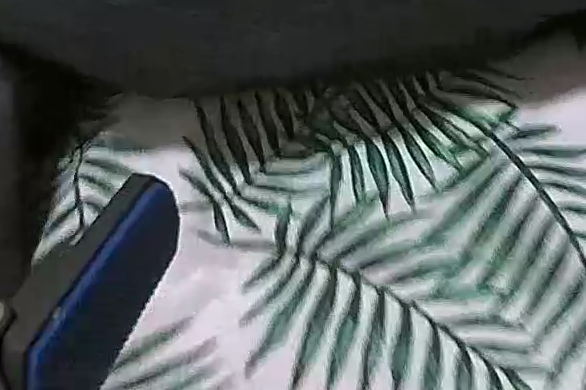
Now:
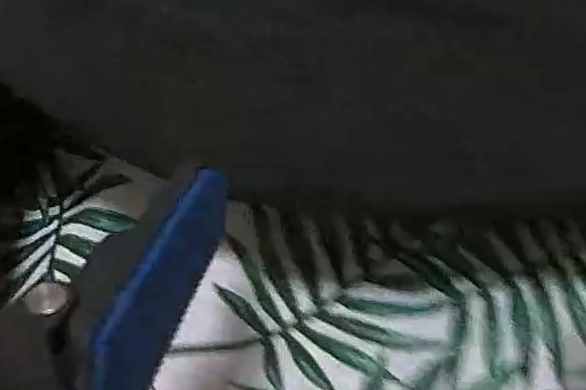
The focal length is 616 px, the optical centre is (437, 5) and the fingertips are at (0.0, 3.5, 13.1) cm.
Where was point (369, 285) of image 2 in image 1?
[279, 161]
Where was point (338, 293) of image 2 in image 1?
[259, 168]
